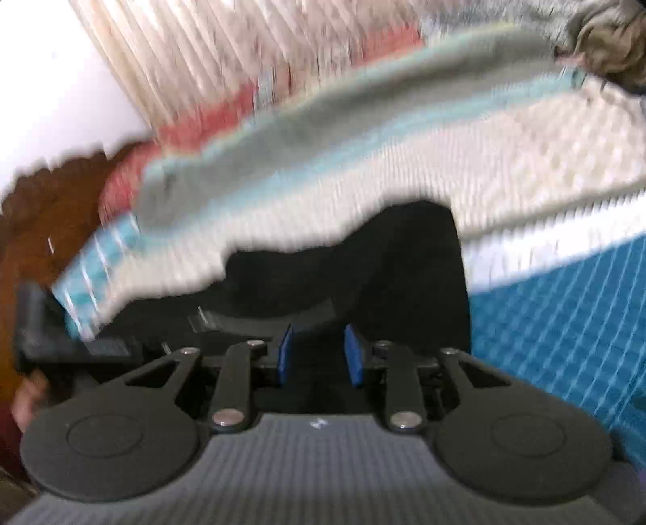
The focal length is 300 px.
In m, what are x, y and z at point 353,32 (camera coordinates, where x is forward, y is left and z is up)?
(1.075, -0.166, 1.020)

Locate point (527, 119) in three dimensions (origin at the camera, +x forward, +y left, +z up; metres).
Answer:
(0.310, -0.292, 0.193)

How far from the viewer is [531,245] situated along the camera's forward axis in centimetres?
18.6

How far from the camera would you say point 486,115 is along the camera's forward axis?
14.83 inches

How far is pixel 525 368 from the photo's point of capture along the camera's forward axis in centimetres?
13.5

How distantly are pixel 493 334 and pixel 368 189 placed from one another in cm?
28.1

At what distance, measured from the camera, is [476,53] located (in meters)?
0.47

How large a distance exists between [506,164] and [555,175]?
64 millimetres

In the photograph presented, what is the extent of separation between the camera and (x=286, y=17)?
103.6 cm

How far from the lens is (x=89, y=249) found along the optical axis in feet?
2.98

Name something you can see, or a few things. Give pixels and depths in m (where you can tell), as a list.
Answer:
- bed cover (565, 331): 0.131 m
- carved wooden headboard (45, 210)
- pants (404, 263)

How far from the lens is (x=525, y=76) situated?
40.4 centimetres

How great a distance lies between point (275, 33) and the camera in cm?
109.7

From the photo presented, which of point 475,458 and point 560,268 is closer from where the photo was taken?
point 475,458

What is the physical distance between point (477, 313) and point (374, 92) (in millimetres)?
582

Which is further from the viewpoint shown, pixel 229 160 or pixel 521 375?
pixel 229 160

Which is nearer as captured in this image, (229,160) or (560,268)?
(560,268)

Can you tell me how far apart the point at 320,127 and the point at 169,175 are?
1.875ft
